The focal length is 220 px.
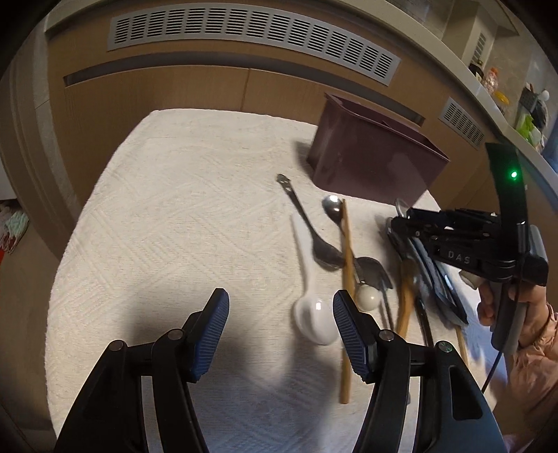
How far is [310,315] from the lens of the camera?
15.3 cm

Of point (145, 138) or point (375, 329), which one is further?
point (145, 138)

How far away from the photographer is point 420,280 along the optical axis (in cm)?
20.1

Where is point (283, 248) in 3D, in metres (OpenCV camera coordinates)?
(0.003, 0.011, 0.186)

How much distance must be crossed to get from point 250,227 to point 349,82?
15.05 inches

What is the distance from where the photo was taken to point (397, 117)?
399 millimetres

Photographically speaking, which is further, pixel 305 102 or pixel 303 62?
pixel 305 102

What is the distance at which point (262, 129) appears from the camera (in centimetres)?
32.8

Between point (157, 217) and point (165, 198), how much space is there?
2.5 cm

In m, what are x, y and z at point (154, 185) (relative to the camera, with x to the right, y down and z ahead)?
(-0.131, -0.052, 0.193)

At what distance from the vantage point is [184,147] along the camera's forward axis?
0.805 ft

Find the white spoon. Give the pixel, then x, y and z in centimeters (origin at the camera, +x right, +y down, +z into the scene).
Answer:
(314, 319), at (2.6, 6.3, 15.1)

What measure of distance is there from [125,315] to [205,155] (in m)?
0.203

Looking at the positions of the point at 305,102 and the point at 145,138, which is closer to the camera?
the point at 145,138

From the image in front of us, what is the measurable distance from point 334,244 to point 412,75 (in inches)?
17.82

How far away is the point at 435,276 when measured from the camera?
0.205 metres

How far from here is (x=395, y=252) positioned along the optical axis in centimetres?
22.1

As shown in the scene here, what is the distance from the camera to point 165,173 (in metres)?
0.209
